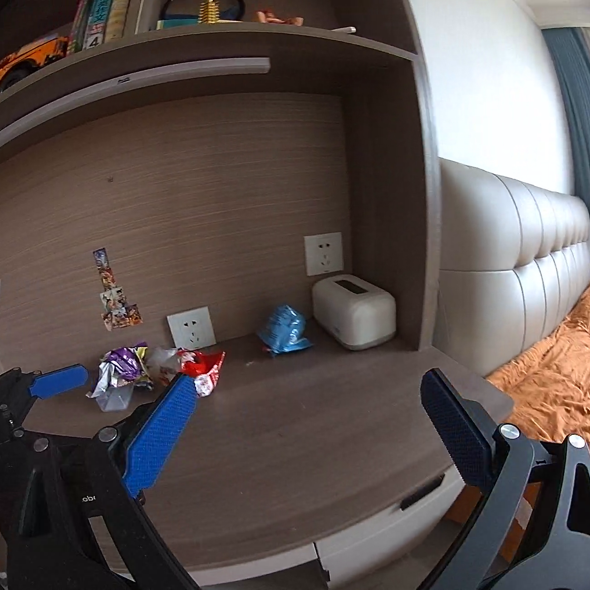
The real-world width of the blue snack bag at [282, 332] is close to 8.9 cm.
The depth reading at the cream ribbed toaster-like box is 46.7 cm.
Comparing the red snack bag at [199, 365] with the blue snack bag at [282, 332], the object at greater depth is the blue snack bag.
